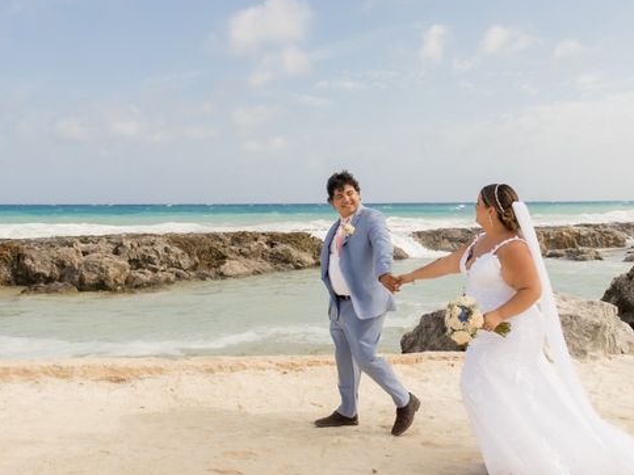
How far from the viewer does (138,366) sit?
7.08 metres

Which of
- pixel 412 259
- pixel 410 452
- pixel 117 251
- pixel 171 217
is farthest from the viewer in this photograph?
pixel 171 217

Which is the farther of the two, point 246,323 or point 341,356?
point 246,323

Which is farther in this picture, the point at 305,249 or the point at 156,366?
the point at 305,249

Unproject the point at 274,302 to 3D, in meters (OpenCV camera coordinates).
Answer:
(-0.94, 1.45, 14.65)

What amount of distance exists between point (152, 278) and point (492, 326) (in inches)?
594

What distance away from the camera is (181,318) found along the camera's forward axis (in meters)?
12.9

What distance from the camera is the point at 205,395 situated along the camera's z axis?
253 inches

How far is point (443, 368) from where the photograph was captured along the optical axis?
24.3ft

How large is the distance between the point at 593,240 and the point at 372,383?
28793 mm

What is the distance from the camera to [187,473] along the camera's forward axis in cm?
419

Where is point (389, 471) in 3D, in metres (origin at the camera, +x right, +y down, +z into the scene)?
(0.46, 1.50, 4.19)

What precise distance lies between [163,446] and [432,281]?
520 inches

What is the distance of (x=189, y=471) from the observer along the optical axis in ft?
13.8

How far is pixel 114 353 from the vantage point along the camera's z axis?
32.5ft

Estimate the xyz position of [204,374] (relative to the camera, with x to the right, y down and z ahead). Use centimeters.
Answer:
(-121, 148, 707)

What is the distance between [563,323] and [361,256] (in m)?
4.53

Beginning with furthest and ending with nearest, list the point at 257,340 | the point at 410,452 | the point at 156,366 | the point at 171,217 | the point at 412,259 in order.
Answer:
the point at 171,217, the point at 412,259, the point at 257,340, the point at 156,366, the point at 410,452

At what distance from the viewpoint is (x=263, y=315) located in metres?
13.0

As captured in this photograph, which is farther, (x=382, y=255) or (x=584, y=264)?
(x=584, y=264)

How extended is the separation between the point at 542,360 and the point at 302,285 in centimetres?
1398

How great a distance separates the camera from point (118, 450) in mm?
4692

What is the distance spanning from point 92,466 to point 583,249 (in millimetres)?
26095
